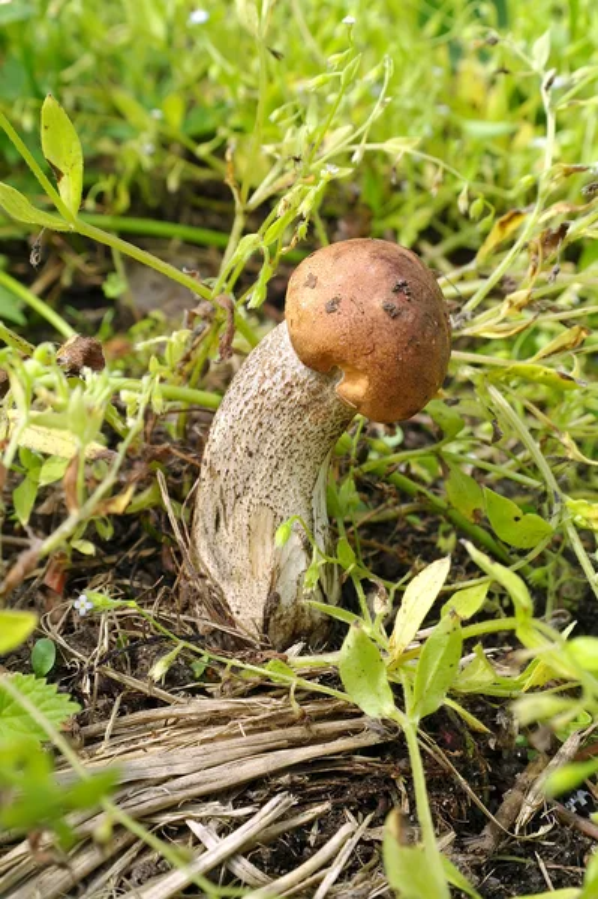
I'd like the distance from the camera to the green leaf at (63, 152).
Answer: Around 34.6 cm.
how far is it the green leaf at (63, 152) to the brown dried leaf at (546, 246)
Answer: Around 13.3 cm.
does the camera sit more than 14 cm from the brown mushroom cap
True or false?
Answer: True.
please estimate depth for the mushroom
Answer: Around 36.8 cm.
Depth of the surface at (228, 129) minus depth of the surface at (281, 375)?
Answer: Around 16.0 cm.
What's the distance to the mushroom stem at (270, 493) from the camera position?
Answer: Around 37.7 cm.
